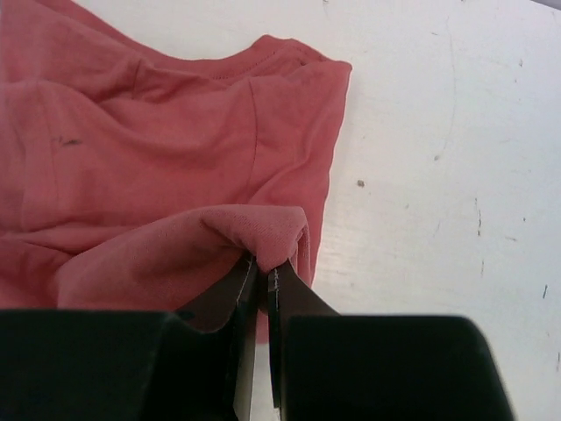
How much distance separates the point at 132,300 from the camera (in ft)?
0.53

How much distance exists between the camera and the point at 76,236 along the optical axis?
0.732ft

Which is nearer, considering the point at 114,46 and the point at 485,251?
the point at 114,46

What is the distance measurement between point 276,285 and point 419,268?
216mm

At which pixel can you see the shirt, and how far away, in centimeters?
(159, 167), 24.5 centimeters

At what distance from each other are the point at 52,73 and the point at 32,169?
0.229 ft

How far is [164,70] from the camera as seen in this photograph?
0.25 m

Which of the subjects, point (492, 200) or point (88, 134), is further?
point (492, 200)

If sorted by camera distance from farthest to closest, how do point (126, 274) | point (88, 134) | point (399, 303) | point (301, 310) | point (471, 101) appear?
point (471, 101)
point (399, 303)
point (88, 134)
point (126, 274)
point (301, 310)

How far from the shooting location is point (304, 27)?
11.39 inches

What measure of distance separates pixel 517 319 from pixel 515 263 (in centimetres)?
4.8

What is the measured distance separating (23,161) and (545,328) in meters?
0.43

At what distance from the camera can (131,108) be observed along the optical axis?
0.810ft

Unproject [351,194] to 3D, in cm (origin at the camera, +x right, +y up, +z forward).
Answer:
(5.8, 1.8, 28.0)

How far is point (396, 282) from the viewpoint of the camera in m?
0.28

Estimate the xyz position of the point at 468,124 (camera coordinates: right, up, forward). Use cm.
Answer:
(16.7, 8.1, 30.3)

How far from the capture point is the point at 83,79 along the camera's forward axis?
240mm

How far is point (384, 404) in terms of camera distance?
0.098 ft
